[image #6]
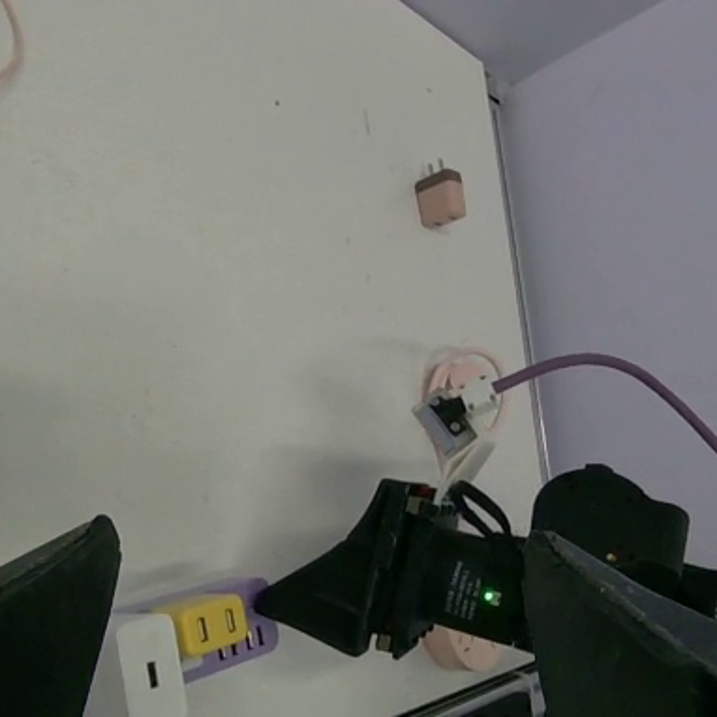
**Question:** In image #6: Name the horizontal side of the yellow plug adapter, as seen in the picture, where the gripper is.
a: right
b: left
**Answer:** a: right

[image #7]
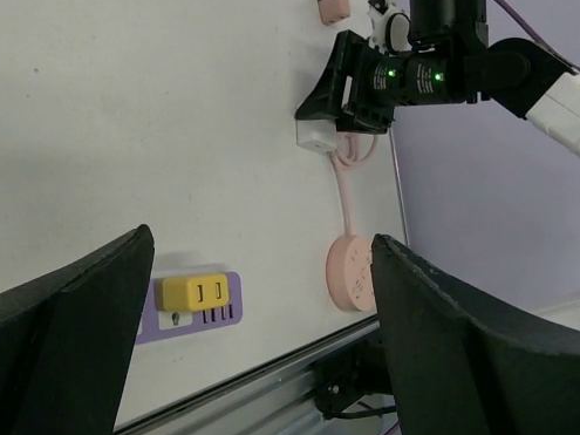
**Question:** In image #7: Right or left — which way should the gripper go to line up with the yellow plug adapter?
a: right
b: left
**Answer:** b: left

